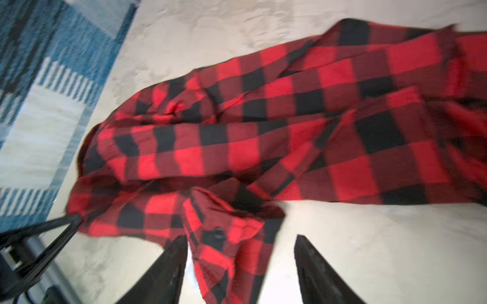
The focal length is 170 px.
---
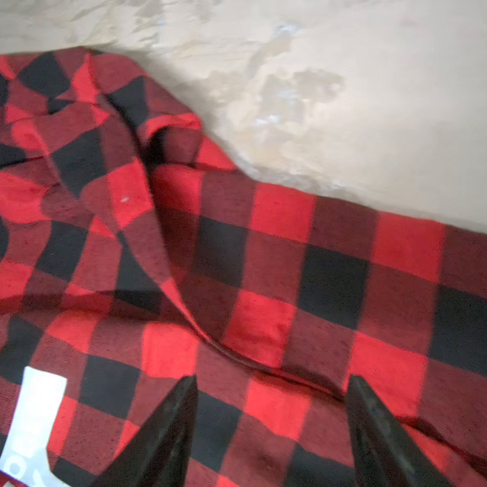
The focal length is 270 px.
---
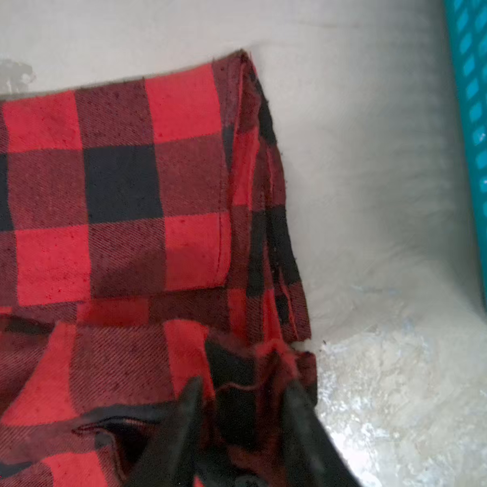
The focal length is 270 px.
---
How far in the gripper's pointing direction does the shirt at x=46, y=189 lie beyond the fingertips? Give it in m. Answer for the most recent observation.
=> 0.077 m
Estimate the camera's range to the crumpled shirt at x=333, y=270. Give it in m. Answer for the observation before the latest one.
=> 0.164 m
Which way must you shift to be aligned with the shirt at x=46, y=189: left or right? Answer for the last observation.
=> left
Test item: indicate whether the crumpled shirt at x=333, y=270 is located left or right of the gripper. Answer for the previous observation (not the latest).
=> right
